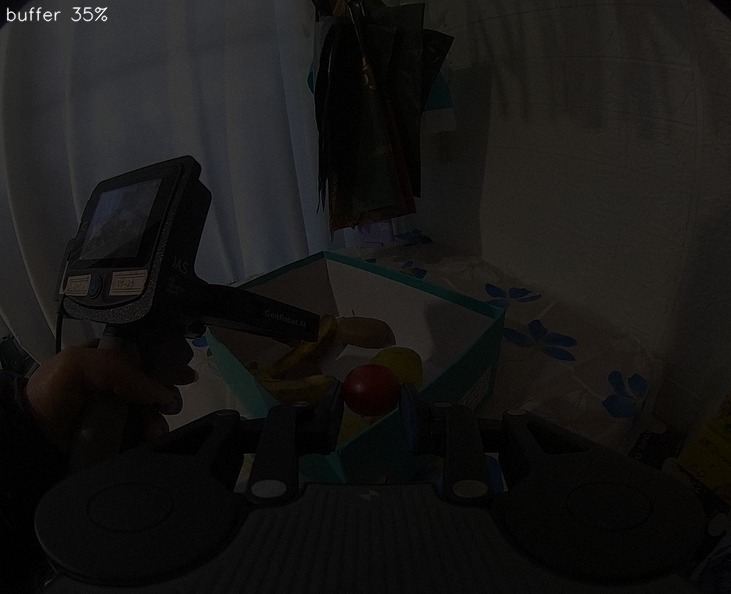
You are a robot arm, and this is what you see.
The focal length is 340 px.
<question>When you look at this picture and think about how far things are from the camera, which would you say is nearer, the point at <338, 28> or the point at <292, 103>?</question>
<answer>It looks like the point at <338, 28> is nearer.</answer>
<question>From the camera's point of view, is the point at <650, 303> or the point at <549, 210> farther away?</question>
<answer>The point at <549, 210> is further.</answer>
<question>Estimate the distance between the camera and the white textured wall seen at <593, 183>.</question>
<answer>Roughly 38.3 centimeters from the viewpoint.</answer>
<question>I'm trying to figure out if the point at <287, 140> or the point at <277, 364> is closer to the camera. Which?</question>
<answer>The point at <277, 364> is the nearer one.</answer>
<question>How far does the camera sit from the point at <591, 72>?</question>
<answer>Maybe 30.3 centimeters.</answer>
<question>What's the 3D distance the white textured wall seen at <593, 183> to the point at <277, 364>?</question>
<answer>Just about 49.2 centimeters.</answer>
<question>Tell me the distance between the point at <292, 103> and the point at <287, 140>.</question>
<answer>8.2 centimeters</answer>
